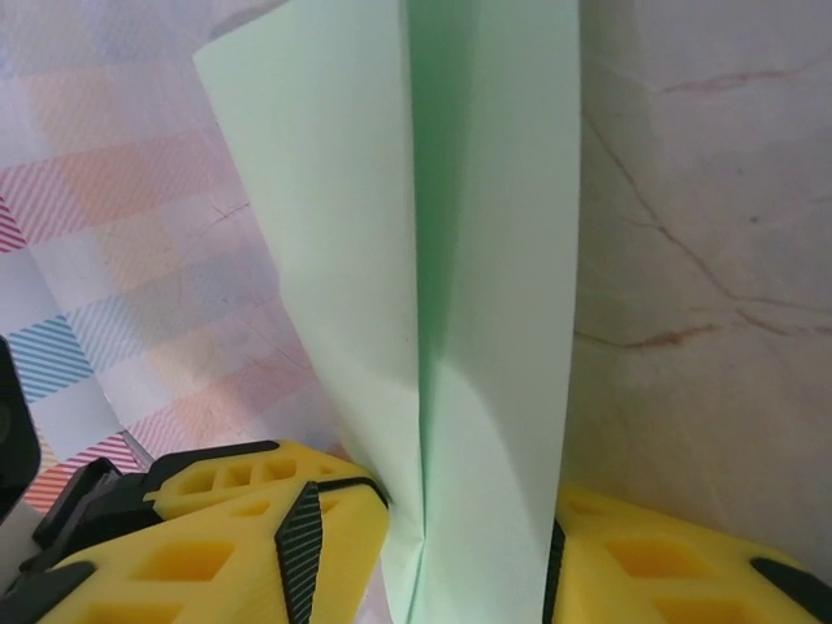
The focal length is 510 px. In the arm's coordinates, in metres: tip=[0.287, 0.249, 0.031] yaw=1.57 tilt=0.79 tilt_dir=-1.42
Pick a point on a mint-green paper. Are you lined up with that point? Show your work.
Mint-green paper: pixel (307, 85)
Where the gripper would land if it went straight down: (474, 457)
Offset right in the picture ≈ -0.047 m
Offset up in the picture ≈ 0.065 m
Picture right, in the arm's axes = (cos(yaw), sin(yaw)) = (cos(1.57), sin(1.57)) = (0.001, 1.000)
Picture up, in the arm's axes = (-sin(yaw), cos(yaw)) = (-1.000, 0.001)
Move = offset right · picture right + offset up · picture up = -0.047 · (0.001, 1.000) + 0.065 · (-1.000, 0.001) = (-0.065, -0.047) m
Target = tip + move = (0.287, 0.249) + (-0.065, -0.047) = (0.222, 0.202) m
Distance to move = √((-0.065)² + (-0.047)²) = 0.080 m
Lined up (within 0.02 m)? 0.080 ≥ 0.02, so no
